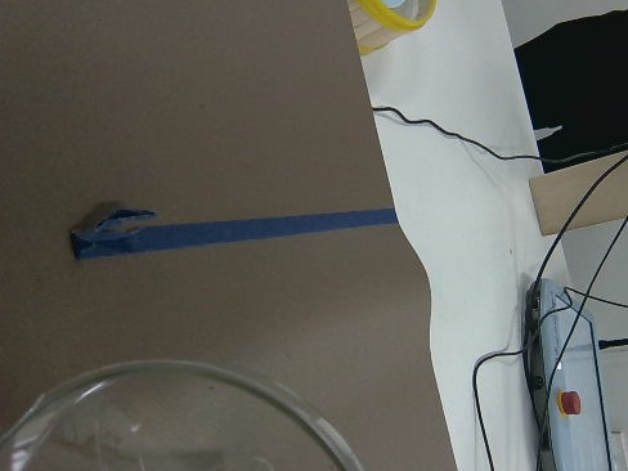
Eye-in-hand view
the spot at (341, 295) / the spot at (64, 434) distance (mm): 162
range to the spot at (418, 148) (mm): 671
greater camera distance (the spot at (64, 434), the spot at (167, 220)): spot at (167, 220)
